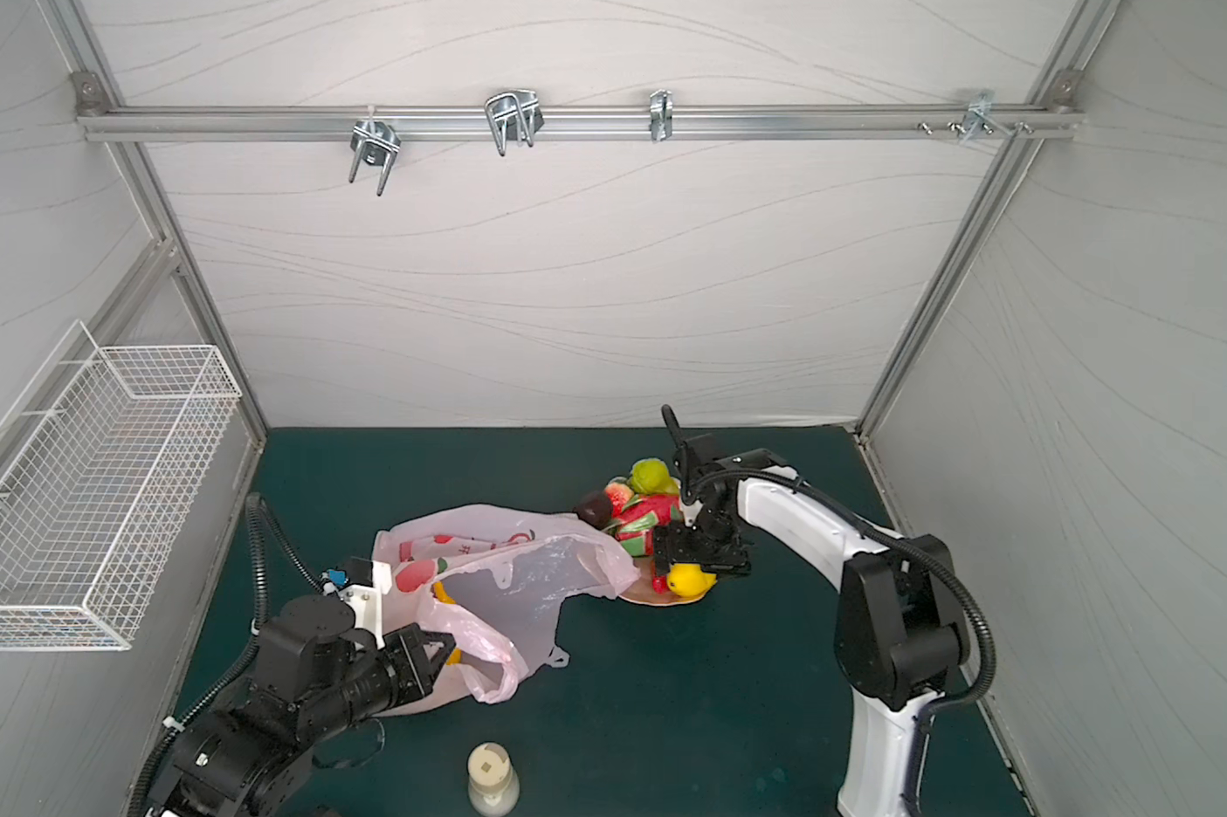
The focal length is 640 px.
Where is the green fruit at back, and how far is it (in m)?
(649, 477), 1.032 m
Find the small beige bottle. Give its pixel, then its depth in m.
(494, 787), 0.737 m
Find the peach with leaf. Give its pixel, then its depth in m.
(618, 493), 1.023 m
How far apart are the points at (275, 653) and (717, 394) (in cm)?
97.0
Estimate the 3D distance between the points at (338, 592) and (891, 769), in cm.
54.4
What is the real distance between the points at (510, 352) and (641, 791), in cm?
72.2
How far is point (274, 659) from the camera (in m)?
0.482
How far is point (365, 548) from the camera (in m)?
1.039
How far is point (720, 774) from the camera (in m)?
0.832
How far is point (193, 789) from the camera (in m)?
0.446
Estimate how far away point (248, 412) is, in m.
1.208
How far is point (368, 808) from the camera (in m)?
0.789
